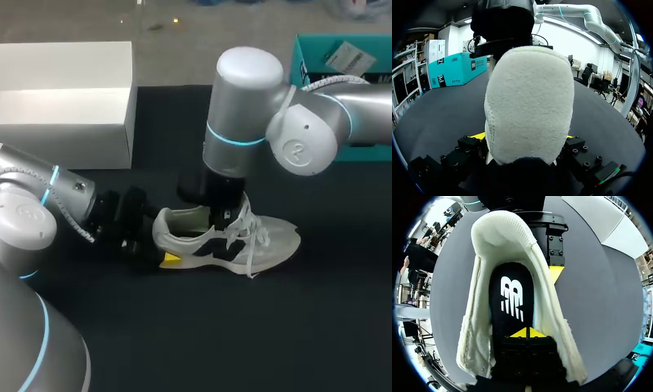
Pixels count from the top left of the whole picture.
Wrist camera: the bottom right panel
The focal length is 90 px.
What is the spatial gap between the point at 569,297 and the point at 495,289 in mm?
119

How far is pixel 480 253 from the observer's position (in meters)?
0.060

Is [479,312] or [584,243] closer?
[479,312]

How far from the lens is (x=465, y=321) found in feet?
0.186

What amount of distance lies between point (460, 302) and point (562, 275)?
9.05 inches

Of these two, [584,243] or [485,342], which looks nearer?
[485,342]

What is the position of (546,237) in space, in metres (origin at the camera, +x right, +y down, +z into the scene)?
(0.040, -0.133, 0.157)

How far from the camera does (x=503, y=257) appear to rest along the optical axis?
0.303 ft

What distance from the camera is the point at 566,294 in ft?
0.454

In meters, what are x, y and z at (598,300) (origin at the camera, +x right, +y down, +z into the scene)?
(0.141, 0.009, 0.130)

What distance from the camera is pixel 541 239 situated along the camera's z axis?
0.515ft

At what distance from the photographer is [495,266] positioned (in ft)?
0.326

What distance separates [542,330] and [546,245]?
159 millimetres

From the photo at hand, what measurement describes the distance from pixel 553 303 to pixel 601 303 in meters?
0.144

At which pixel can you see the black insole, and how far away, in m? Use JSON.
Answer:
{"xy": [511, 298], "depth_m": 0.106}

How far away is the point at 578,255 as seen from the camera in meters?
0.145

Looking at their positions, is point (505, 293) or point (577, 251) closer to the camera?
point (505, 293)

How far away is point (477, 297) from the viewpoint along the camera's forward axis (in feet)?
0.230
